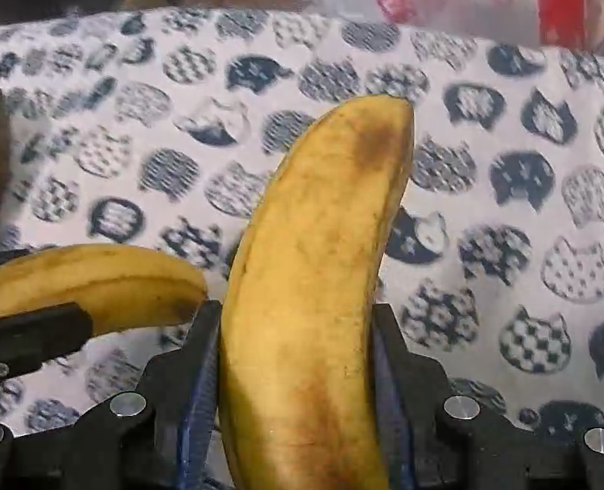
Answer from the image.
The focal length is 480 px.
Operator: If I drew a straight line from the spot at pixel column 42, row 389 to the spot at pixel column 21, row 243, how long would it be in meters? Return JSON.
Robot: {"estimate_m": 0.100}
Operator: Distance to the spot at pixel column 21, row 243 exceeds distance to the spot at pixel column 253, row 276 by how much in meters? Return JSON.
Robot: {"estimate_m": 0.175}
Operator: The spot at pixel column 42, row 389 is how far from the camera in meters? Return JSON.
Robot: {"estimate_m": 0.246}
Operator: Find which of the spot at pixel column 350, row 366 and the spot at pixel column 257, row 171 lies farther from the camera. Return JSON.
Robot: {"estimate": "spot at pixel column 257, row 171"}
Operator: Checking: how far is the spot at pixel column 293, row 165 from my camera right now in meters? Return JSON.
Robot: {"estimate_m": 0.117}
Operator: How far off is the spot at pixel column 445, row 28 from whoever took this picture in meters? Return JSON.
Robot: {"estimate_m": 0.688}
